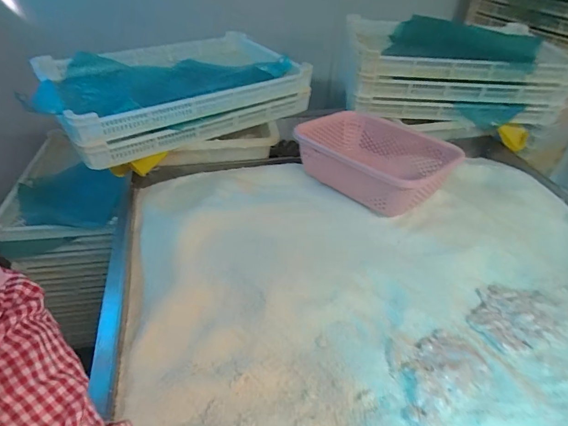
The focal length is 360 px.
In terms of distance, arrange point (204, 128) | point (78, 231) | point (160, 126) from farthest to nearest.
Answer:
point (78, 231) → point (204, 128) → point (160, 126)

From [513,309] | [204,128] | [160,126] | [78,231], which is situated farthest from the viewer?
[78,231]

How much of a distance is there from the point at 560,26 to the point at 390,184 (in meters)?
0.60

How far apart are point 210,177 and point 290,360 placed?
15.42 inches

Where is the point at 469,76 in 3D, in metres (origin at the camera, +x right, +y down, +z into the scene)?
(0.343, -0.252, 0.656)

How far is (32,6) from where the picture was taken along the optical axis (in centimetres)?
92.9

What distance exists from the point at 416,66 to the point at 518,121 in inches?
10.65

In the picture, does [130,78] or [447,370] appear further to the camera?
[130,78]

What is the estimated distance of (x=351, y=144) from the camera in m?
0.73

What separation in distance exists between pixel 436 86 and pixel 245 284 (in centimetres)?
50.9

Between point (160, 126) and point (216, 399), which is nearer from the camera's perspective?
point (216, 399)

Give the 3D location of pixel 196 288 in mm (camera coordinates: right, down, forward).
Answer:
(-142, 123, 593)

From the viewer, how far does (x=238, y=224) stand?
2.061 ft

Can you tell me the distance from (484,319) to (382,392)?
19.9cm

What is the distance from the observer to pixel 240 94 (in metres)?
0.64

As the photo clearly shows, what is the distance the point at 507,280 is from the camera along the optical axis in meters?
0.59

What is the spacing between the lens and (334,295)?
0.55 m

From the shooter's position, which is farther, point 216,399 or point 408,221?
point 408,221

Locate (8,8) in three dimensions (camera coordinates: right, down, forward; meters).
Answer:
(-0.719, -0.533, 0.967)

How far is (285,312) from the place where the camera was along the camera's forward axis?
54.6 cm

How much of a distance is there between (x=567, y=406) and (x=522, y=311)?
133mm

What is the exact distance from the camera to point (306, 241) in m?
0.61

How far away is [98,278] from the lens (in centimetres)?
102.0
